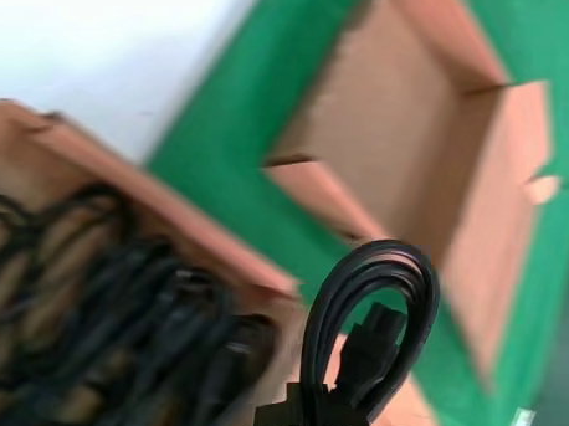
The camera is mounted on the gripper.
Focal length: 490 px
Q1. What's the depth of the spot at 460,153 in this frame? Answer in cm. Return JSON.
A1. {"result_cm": 49.7}

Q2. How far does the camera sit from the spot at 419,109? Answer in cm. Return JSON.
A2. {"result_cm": 49.7}

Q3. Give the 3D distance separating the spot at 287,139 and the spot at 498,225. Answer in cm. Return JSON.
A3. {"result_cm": 35.3}

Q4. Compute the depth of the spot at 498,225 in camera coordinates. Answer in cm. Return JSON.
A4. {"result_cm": 58.6}

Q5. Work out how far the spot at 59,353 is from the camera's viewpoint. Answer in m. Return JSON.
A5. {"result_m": 0.259}

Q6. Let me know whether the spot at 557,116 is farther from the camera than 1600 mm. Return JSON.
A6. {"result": false}

